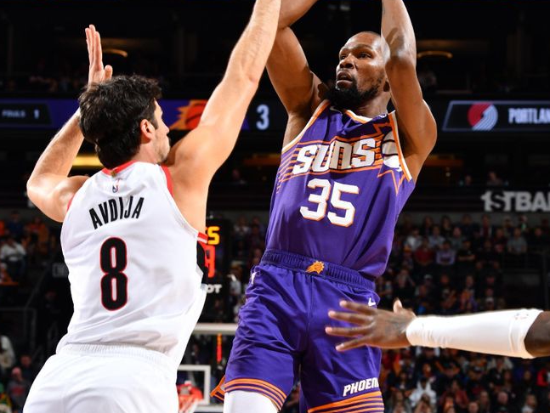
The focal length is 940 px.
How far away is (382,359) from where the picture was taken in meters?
16.9

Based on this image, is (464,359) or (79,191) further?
(464,359)

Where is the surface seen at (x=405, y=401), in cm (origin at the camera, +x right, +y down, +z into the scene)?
(215, 322, 1554)

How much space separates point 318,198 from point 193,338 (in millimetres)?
9245

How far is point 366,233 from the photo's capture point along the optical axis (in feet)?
15.9

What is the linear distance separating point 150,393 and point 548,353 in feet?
4.73

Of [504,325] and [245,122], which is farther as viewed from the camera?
[245,122]

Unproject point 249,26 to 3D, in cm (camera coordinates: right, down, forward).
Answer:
(-11, -80, 419)

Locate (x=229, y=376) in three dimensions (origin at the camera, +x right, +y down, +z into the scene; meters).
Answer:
(-0.22, 0.82, 4.56)

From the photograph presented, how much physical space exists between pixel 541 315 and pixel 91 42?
2875 millimetres

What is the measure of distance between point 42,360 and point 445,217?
9494 millimetres

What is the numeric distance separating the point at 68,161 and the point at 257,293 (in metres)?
1.13

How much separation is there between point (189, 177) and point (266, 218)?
20.4 meters

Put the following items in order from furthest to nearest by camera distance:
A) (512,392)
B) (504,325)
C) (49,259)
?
(49,259) → (512,392) → (504,325)

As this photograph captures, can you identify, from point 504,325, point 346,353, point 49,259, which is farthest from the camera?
point 49,259

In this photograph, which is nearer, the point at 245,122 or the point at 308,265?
the point at 308,265

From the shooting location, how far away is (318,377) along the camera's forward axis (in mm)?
4627

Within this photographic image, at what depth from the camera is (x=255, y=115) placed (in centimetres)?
2349

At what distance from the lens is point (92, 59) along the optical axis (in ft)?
16.2

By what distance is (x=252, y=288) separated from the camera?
4.81m

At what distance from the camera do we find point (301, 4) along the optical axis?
5124 mm

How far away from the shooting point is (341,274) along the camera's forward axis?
188 inches

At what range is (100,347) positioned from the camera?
3.60m
